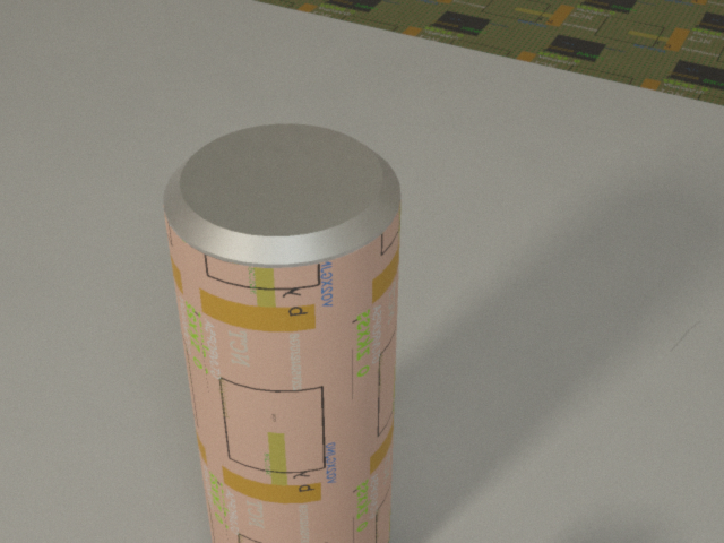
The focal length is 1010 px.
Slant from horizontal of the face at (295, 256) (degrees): 45
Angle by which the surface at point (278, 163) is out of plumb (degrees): 90
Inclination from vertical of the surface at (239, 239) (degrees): 46
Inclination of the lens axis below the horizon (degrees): 39
